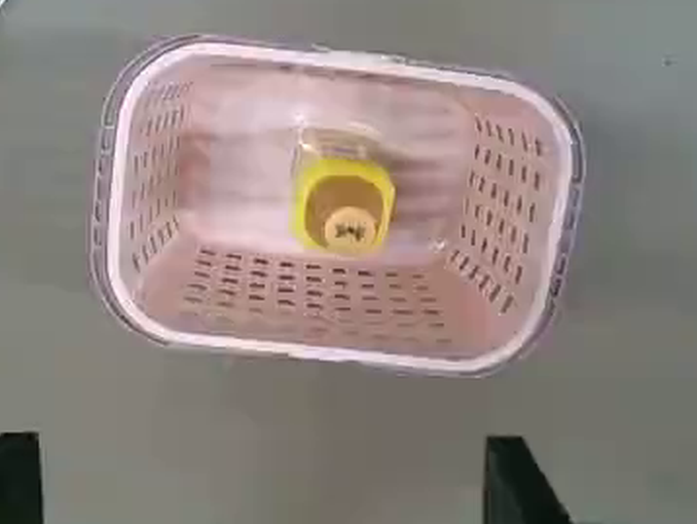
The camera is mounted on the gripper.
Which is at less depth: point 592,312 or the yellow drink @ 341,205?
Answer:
the yellow drink @ 341,205
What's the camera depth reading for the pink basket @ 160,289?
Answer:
0.523 metres
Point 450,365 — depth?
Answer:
0.506 metres
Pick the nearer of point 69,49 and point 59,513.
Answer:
point 69,49
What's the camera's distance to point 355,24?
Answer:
0.605 metres
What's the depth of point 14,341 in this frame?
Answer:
0.656 metres
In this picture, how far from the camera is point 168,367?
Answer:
0.677 metres
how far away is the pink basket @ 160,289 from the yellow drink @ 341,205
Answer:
0.152 metres
